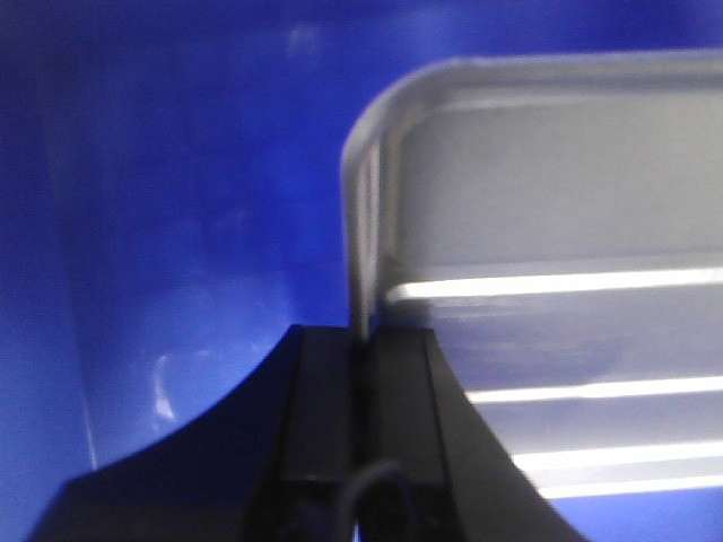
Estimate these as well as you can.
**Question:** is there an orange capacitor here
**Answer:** no

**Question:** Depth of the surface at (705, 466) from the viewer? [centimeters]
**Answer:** 16.3 centimeters

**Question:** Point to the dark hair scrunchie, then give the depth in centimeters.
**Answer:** not in frame

